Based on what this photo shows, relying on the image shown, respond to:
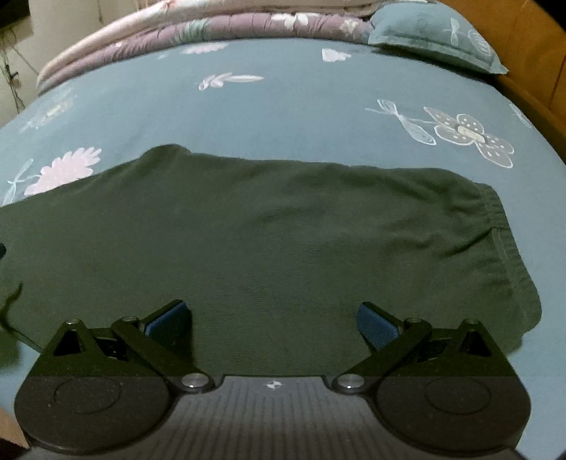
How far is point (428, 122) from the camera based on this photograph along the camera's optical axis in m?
0.291

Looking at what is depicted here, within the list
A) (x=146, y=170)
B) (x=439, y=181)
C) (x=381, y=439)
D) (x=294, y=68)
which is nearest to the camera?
(x=381, y=439)

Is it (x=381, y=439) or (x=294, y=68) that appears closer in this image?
(x=381, y=439)

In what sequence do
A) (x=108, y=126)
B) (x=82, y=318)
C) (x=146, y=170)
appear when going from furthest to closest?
(x=108, y=126)
(x=146, y=170)
(x=82, y=318)

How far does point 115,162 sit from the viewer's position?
0.851ft

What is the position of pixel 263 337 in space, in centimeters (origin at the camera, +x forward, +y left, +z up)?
(13.7, 0.7, -5.1)

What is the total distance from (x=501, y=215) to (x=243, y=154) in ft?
0.776

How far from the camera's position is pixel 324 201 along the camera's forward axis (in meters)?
0.189

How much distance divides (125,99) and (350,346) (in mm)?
550

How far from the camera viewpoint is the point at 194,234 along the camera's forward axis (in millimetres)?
179

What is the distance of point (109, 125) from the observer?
33.0cm

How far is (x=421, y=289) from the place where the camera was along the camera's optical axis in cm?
14.5

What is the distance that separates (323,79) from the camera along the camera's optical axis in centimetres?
37.3

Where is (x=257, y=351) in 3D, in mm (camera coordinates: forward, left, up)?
(133, 10, -58)

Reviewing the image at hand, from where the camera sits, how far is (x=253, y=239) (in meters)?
0.174

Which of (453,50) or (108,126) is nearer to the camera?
(108,126)

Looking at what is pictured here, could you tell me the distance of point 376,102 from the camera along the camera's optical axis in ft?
1.055

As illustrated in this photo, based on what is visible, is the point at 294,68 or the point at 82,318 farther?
the point at 294,68

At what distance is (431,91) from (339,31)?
437 millimetres

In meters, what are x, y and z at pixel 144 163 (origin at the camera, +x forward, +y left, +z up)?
(0.222, 0.126, 0.077)

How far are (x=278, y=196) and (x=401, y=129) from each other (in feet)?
0.664

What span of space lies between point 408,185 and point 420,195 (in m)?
0.013

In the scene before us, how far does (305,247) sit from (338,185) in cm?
6.1
